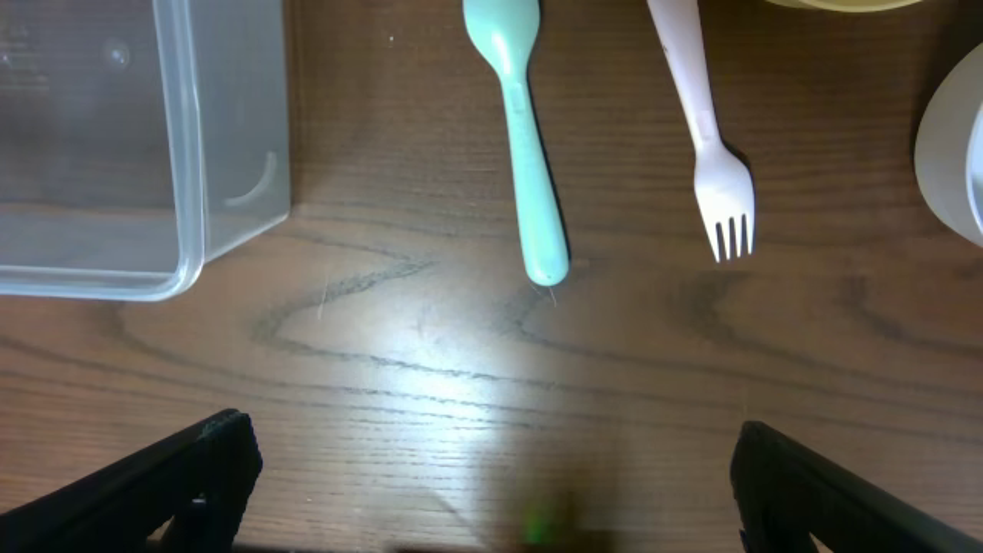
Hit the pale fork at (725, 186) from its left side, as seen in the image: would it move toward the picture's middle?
no
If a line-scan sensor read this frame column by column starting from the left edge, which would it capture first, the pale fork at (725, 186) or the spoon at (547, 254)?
the spoon
